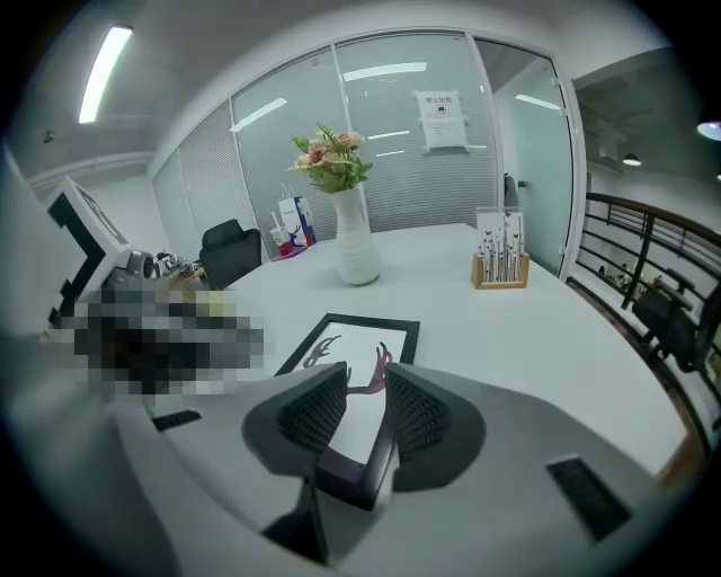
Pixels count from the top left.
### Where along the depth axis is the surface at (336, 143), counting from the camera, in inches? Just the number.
9.7

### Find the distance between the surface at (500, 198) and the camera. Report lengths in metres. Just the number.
1.056

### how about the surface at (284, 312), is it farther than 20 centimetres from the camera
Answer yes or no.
yes

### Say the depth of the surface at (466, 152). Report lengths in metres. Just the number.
0.971

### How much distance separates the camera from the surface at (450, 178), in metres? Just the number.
1.094

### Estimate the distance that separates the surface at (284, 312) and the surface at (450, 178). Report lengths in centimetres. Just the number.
141.2

